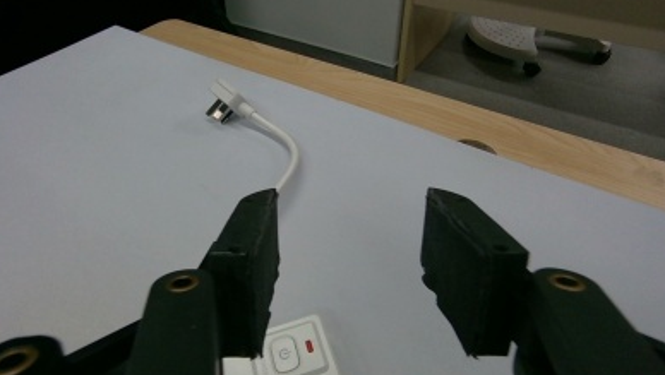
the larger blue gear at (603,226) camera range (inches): Larger blue gear not found
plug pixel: (223,101)
